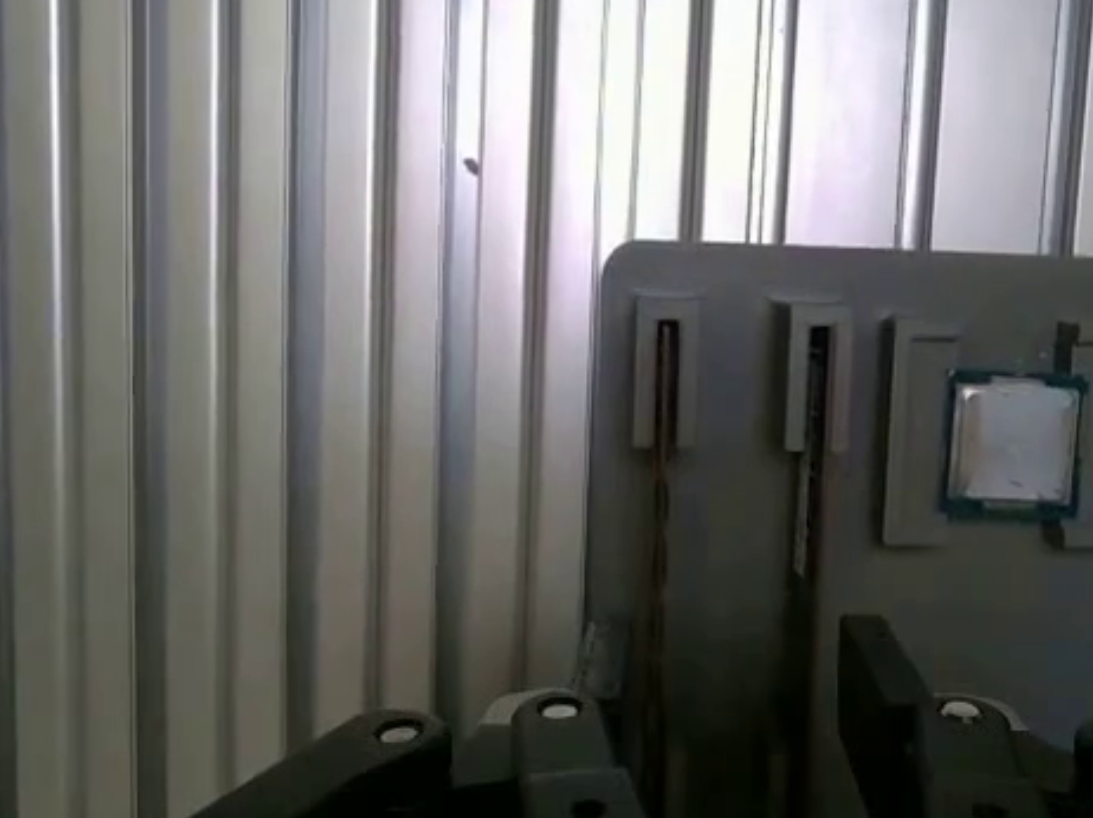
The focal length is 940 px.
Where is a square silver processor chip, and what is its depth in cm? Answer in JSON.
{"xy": [1013, 422], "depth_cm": 23.4}
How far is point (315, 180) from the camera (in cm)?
24.1
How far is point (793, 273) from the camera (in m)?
0.239
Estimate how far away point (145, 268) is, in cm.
24.1
